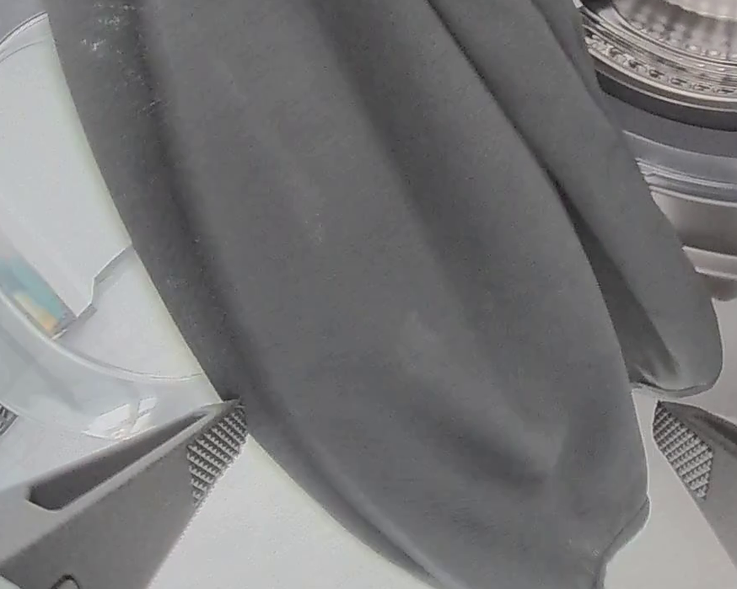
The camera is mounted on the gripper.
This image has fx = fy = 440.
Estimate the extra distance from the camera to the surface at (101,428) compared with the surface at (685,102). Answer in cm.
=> about 5.4 centimeters
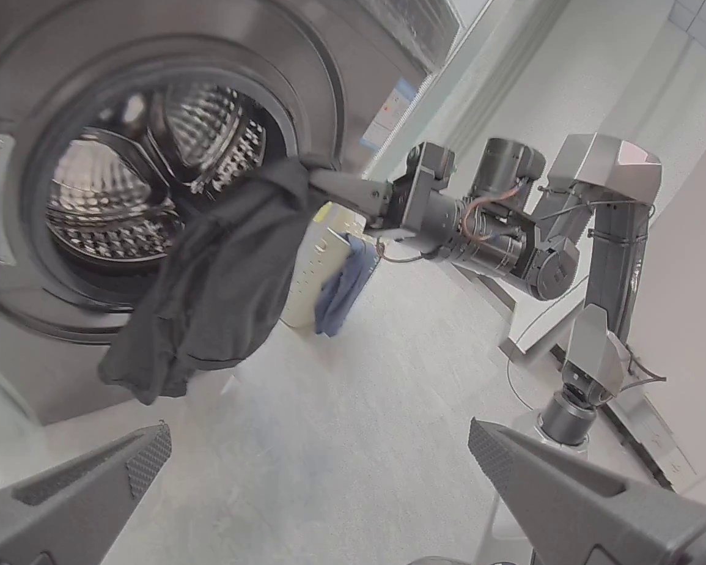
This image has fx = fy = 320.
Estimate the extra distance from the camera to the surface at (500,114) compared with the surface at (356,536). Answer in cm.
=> about 145.4 centimeters
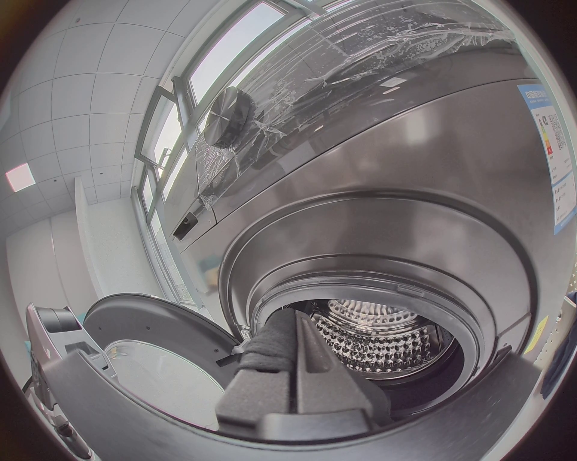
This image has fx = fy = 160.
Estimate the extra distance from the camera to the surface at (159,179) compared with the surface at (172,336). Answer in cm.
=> about 191.1 centimeters
